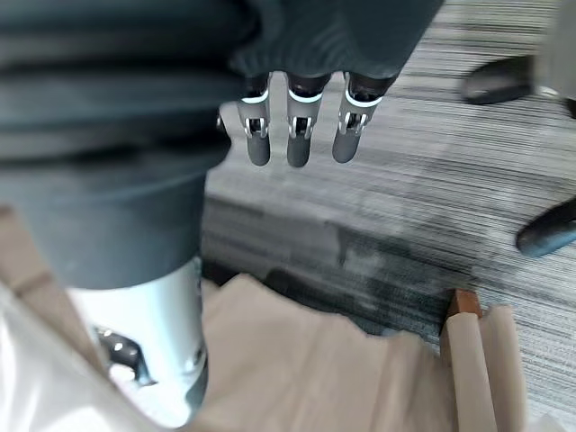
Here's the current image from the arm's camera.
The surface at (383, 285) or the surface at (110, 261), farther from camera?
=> The surface at (383, 285)
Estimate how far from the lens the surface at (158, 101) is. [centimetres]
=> About 4.8 cm
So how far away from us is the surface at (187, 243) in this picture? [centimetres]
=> About 7.8 cm
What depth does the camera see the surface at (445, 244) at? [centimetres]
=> About 59.6 cm
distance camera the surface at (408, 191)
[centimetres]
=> About 59.4 cm
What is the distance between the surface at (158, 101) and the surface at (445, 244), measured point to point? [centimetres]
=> About 67.2 cm
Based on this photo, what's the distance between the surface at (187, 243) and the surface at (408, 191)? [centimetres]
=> About 60.5 cm
